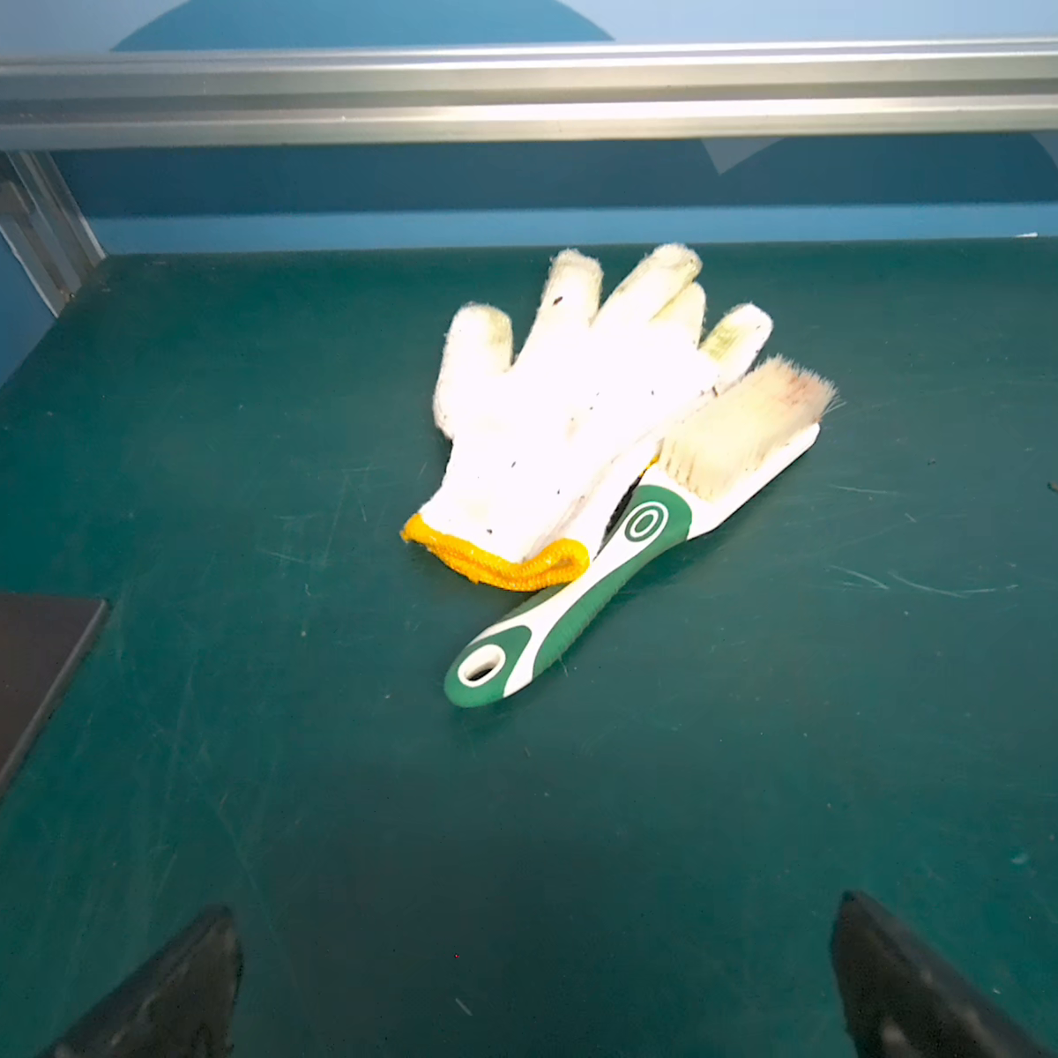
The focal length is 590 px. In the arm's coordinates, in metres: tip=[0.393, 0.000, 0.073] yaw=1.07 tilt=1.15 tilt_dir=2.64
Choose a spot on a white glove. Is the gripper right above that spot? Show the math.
White glove: at (569, 413)
Spot straight below the gripper: (537, 952)
Offset right in the image: about 0.013 m
Offset up in the image: about 0.162 m
Image right, in the arm's axes = (cos(yaw), sin(yaw)) = (cos(1.07), sin(1.07)) = (0.480, 0.877)
Image up, in the arm's axes = (-sin(yaw), cos(yaw)) = (-0.877, 0.480)
Move = offset right * image right + offset up * image up = 0.013 * (0.480, 0.877) + 0.162 * (-0.877, 0.480) = (-0.136, 0.089) m
Target = tip + move = (0.393, 0.000) + (-0.136, 0.089) = (0.257, 0.089) m
Length of the move = sqrt((-0.136)^2 + 0.089^2) = 0.163 m
Lined up (within 0.02 m)? 0.163 >= 0.02, so no
